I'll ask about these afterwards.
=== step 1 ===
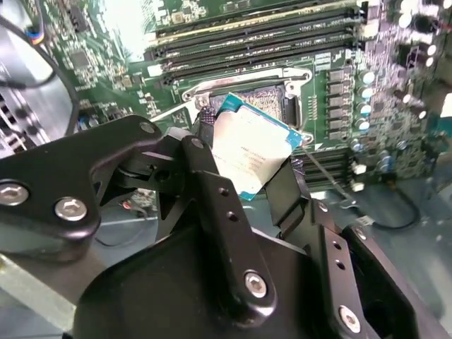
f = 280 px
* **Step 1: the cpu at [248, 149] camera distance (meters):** 0.15
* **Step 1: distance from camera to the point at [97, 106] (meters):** 0.24
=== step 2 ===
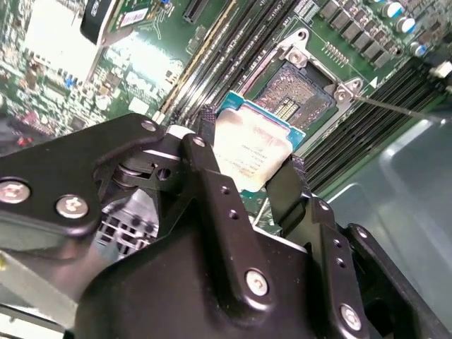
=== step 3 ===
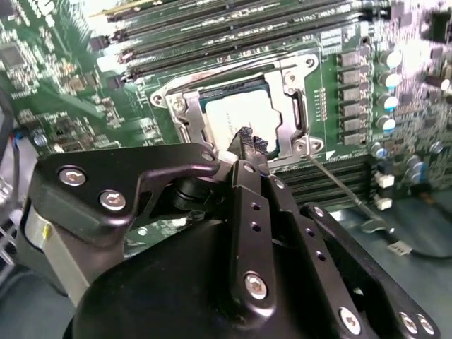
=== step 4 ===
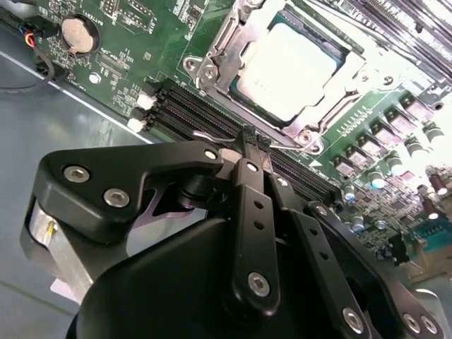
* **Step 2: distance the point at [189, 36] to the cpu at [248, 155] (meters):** 0.10
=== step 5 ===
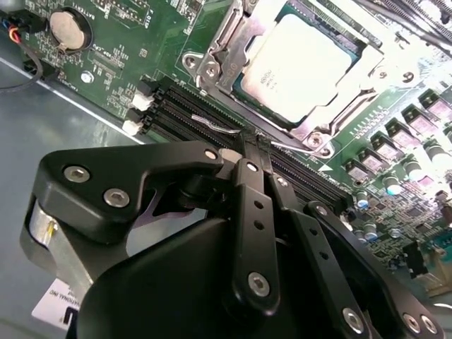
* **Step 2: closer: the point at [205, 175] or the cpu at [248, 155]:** point at [205, 175]
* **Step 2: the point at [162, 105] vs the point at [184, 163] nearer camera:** point at [184, 163]
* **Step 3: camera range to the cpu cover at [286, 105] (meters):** 0.17
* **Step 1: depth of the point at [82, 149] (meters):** 0.08
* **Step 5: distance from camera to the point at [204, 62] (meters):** 0.15
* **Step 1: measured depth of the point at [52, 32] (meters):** 0.20
